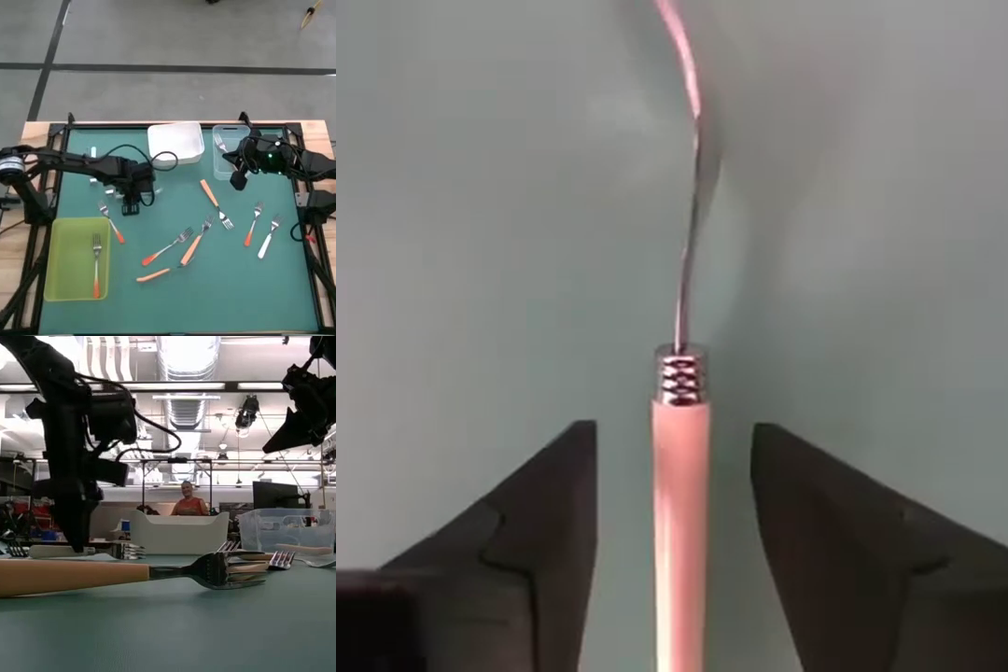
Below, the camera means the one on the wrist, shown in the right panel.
jaws-to-white-handled fork at column 676, row 488 translation: 0.1 centimeters to the left, 0.1 centimeters down, 1.1 centimeters back
